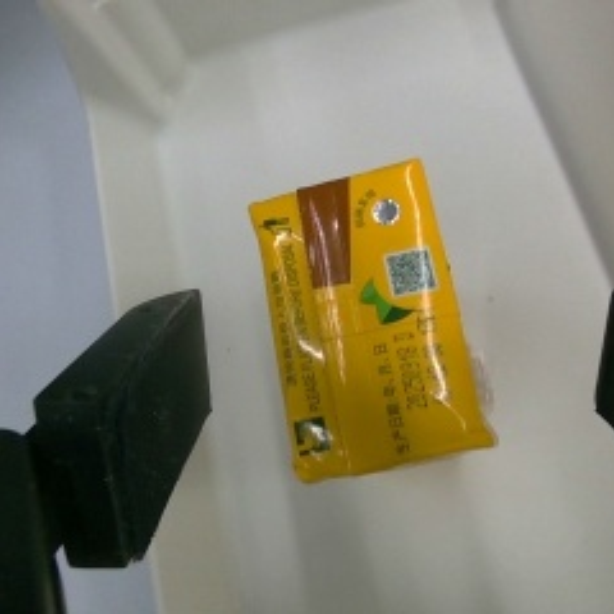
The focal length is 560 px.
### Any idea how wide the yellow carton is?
3.7 cm

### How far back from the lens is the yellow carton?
11.2 cm

